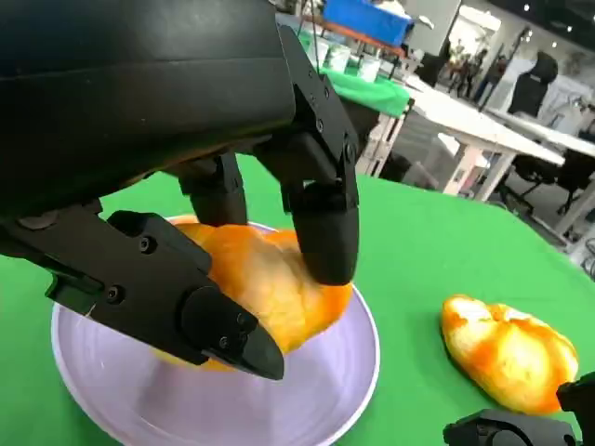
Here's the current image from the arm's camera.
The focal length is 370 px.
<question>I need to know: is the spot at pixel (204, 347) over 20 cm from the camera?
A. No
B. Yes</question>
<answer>A</answer>
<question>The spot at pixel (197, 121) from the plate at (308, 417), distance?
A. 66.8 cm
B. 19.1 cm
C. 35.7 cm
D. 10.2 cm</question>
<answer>B</answer>
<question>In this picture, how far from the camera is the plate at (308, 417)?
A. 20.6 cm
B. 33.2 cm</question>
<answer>A</answer>
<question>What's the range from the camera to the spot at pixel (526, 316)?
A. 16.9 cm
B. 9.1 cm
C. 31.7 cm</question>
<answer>C</answer>
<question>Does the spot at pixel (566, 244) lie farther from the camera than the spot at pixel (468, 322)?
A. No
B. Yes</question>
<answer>B</answer>
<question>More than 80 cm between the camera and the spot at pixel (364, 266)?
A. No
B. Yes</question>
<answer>A</answer>
